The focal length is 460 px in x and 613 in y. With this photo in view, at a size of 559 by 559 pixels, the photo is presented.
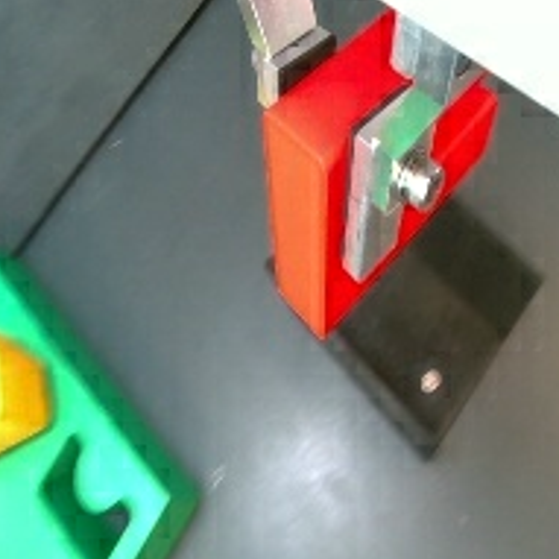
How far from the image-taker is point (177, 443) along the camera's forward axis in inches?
13.00

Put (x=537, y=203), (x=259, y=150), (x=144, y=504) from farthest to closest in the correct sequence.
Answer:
1. (x=259, y=150)
2. (x=537, y=203)
3. (x=144, y=504)

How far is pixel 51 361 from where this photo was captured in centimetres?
31.3

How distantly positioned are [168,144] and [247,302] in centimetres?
13.0

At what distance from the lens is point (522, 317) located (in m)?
0.291

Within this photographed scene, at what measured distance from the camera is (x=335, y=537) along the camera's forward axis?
0.947 feet

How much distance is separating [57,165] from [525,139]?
1.216ft

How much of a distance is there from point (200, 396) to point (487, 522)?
0.661ft

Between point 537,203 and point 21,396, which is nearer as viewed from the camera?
point 21,396

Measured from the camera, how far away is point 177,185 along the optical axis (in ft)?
1.253

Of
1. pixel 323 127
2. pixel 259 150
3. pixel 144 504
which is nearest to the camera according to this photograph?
pixel 323 127

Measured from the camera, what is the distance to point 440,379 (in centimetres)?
28.8

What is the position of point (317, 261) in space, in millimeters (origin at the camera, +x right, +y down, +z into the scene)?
(12, -4, 139)

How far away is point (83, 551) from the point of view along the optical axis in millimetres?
284

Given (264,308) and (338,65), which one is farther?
(264,308)

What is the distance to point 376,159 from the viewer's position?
110 mm

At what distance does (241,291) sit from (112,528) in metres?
0.157

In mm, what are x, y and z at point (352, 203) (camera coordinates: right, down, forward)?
(20, -15, 125)

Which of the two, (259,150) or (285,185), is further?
(259,150)

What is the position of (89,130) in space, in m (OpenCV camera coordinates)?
(-0.161, -0.095, 0.400)

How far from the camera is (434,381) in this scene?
0.285 metres

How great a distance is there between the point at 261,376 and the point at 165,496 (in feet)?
0.295

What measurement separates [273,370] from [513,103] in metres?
0.226
